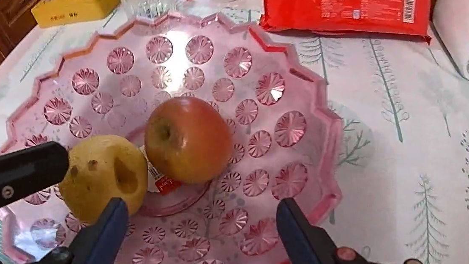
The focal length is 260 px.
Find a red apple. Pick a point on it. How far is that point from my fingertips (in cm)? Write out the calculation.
Where the fingertips would meet: pixel (204, 204), depth ≈ 12.9 cm
Red apple: pixel (188, 138), depth ≈ 17.8 cm
Ahead = object depth − fingertip depth = 17.8 − 12.9 = 4.9 cm
Right of the fingertips ≈ -1.1 cm
Down from the fingertips ≈ -3.3 cm
Distance = √(ahead² + right² + down²) = √(4.9² + (-1.1)² + (-3.3)²) = 6.0 cm
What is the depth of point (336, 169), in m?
0.21
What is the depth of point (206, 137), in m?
0.18
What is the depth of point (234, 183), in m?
0.20
